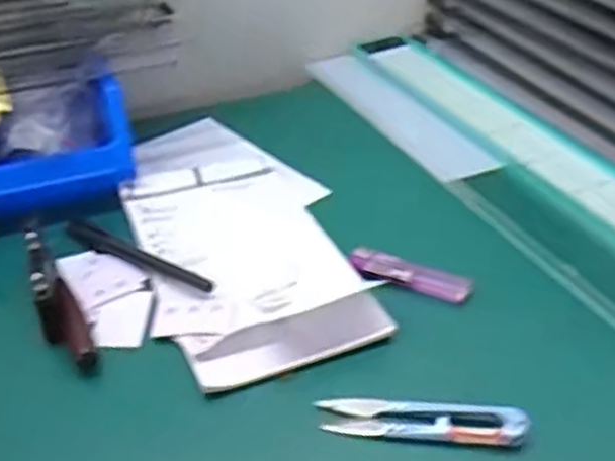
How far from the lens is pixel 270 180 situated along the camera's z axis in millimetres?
583

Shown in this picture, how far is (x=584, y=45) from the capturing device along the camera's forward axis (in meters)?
0.601

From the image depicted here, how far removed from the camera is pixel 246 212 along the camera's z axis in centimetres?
54.5

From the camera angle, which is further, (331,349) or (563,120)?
(563,120)

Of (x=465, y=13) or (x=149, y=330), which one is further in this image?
(x=465, y=13)

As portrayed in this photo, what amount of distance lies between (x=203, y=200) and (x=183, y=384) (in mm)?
166

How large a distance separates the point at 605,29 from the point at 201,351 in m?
0.374

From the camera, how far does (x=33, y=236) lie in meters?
0.476

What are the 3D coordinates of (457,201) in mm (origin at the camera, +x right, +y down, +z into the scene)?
(106, -20, 557)

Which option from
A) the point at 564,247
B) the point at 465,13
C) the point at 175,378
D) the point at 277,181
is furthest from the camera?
the point at 465,13

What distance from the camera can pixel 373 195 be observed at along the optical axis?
56.6 cm

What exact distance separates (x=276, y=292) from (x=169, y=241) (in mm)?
92

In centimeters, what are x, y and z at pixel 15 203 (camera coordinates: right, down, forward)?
(-20.2, -1.9, 53.9)

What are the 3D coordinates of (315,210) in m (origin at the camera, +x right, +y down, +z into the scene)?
(0.005, -0.014, 0.550)

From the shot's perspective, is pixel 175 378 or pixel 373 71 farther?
pixel 373 71

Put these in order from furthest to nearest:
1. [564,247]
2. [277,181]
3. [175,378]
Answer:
[277,181]
[564,247]
[175,378]

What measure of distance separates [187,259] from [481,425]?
214 mm

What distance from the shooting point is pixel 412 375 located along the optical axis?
0.448m

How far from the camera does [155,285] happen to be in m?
0.488

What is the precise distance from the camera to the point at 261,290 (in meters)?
0.477

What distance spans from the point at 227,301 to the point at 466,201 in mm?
193

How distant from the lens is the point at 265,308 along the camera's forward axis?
46.7 cm

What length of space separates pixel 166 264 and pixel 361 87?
0.989 feet
